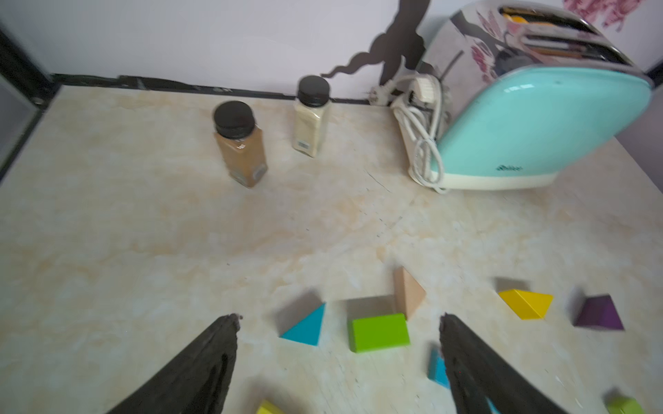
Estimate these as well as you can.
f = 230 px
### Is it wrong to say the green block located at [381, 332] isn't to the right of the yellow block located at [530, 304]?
No

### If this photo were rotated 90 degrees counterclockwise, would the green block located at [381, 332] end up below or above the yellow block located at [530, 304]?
Below

